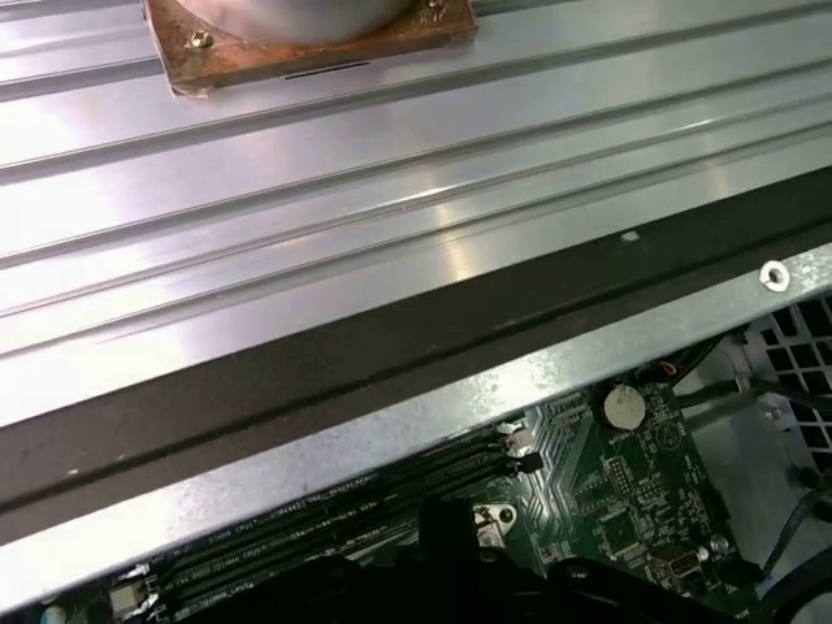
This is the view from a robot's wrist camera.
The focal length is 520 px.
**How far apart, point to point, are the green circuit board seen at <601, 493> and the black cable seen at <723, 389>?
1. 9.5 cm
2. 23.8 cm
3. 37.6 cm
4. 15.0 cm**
1

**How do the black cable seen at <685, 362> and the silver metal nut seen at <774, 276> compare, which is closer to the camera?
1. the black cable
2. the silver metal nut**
2

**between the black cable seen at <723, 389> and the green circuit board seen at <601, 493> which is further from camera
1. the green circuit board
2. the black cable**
2

